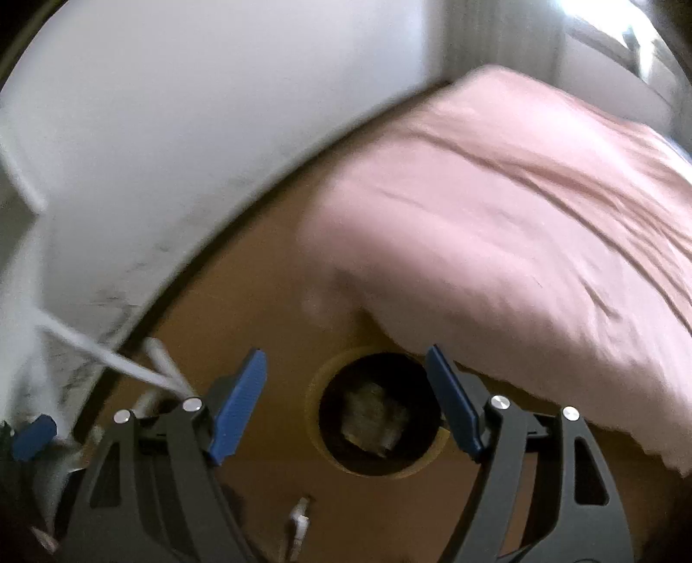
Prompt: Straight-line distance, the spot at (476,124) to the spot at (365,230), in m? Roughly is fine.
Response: 0.53 metres

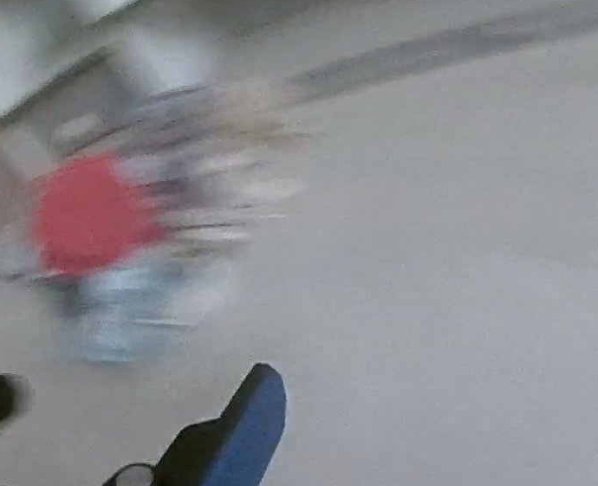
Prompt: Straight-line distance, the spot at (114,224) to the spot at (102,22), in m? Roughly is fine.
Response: 0.25 metres

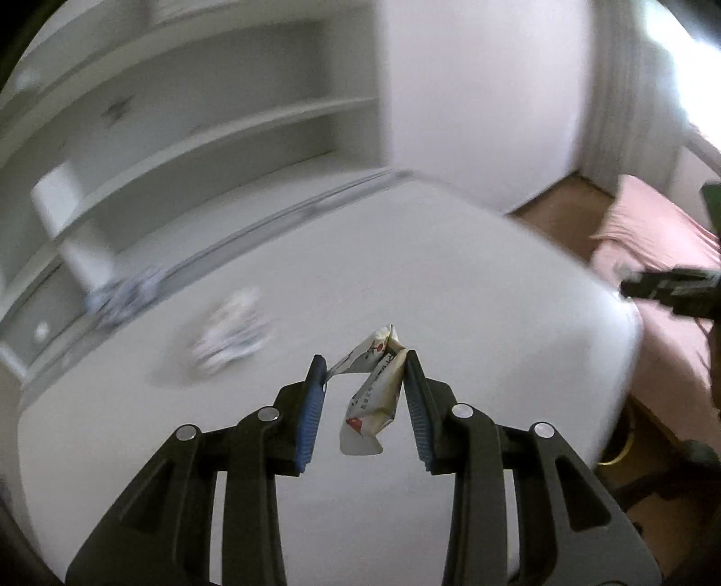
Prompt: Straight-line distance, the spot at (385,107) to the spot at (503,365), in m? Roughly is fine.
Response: 0.39 metres

